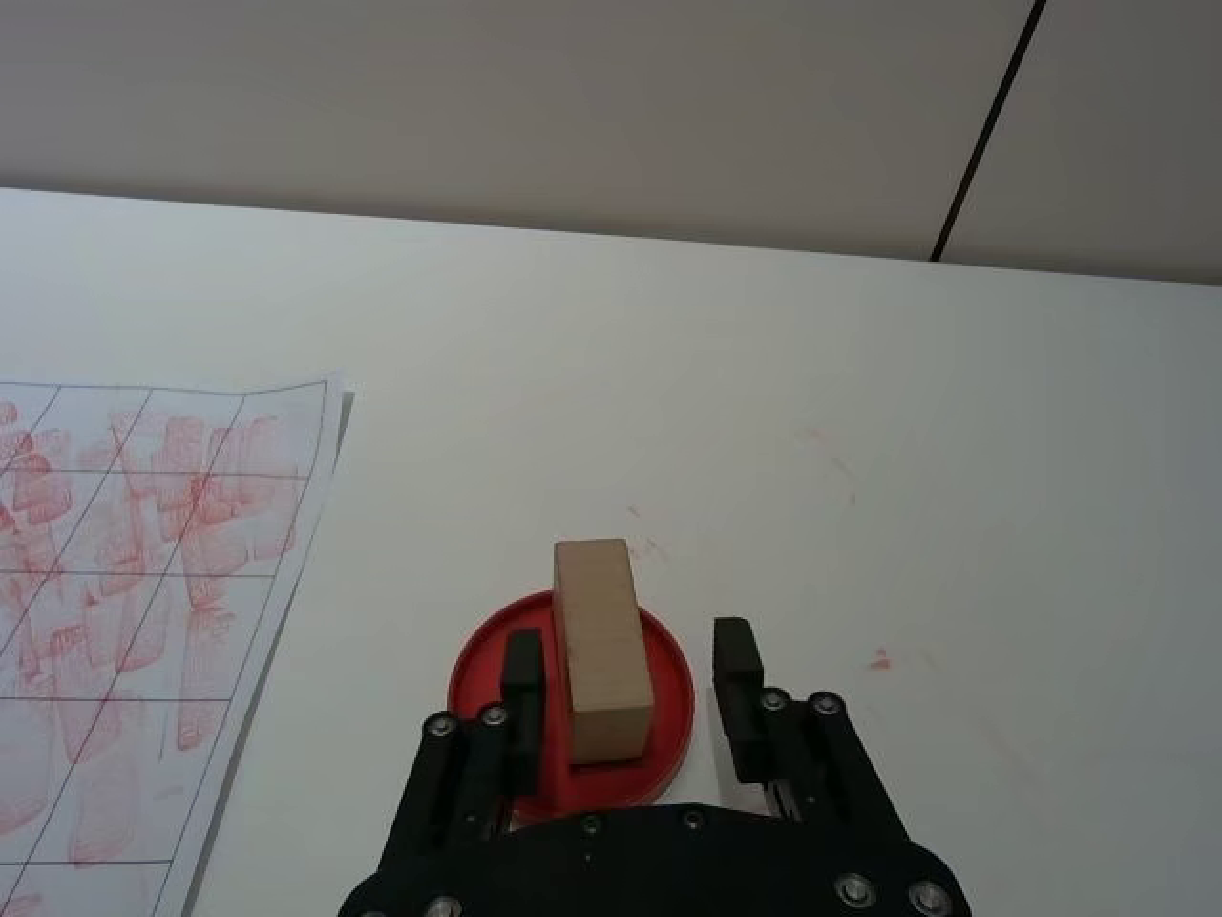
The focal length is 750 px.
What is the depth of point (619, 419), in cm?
26.7
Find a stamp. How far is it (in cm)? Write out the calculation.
Position in the image: (594, 614)
Endpoints: (567, 655), (644, 646)
Span in pixels = √((644 − 567)² + (655 − 646)²) = 78 px
True span ≈ 1.7 cm
Distance from the camera = focal length × true span ÷ span in pixels = 750 × 1.7 ÷ 78 = 16.3 cm
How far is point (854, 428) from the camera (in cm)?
27.1
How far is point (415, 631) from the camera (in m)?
0.21
